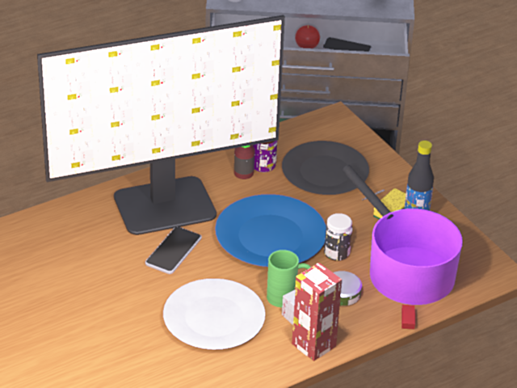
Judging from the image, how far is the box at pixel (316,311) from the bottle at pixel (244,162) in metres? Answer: 0.64
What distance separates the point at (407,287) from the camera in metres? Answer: 3.40
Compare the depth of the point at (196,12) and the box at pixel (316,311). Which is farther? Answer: point at (196,12)
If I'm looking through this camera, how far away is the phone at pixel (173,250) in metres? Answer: 3.53
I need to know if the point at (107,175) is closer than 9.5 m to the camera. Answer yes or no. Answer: Yes
